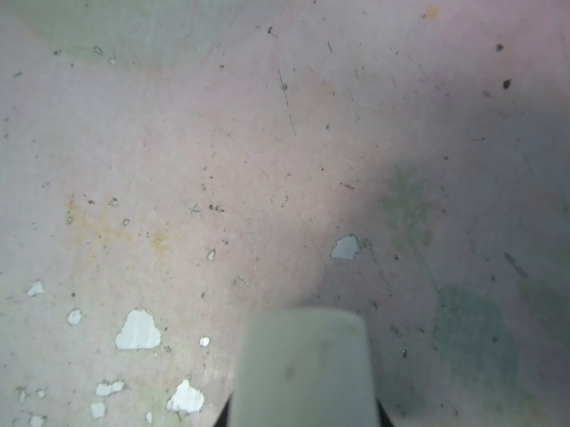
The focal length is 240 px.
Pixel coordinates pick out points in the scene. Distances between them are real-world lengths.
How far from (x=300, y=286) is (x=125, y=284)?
0.081m

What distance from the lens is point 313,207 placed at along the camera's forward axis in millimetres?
107

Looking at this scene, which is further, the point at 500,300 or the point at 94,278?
the point at 94,278

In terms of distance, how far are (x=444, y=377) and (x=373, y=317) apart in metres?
0.037

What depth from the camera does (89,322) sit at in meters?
0.115

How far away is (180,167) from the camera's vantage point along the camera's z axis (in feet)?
0.381

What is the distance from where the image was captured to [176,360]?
0.109 m

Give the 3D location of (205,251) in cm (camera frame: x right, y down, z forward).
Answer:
(-3.6, 1.7, 11.1)

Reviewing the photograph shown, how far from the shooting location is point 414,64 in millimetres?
107

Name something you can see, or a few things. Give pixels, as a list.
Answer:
- blurred pale block [302, 362]

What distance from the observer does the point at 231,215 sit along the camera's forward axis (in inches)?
4.38

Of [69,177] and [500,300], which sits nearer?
[500,300]

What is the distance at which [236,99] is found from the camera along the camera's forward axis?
0.379ft

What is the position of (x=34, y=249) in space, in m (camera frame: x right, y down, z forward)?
(-0.119, 0.016, 0.121)

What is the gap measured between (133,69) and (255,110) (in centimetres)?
6.3

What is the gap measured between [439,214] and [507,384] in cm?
7.1

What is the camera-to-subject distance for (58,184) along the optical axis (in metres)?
0.123
